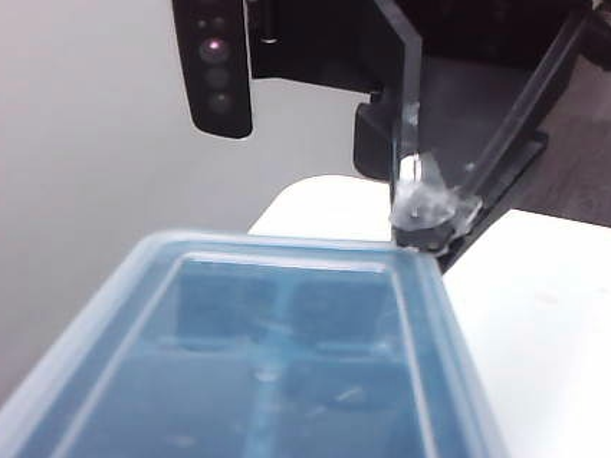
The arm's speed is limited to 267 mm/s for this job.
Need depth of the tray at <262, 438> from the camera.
It's 12.5 cm away.

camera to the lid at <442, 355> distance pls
Depth: 13.3 cm.

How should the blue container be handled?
Grip its rim gently and keep it level so nothing inside shifts or spills.

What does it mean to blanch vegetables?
Boil briefly, then chill in ice water

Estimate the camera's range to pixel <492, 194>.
Roughly 17.7 cm.

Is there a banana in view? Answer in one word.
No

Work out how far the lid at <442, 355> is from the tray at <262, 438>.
Roughly 4.0 cm in a straight line.

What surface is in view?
A white tabletop

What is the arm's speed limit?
The arm's speed limit is 267 mm/s.

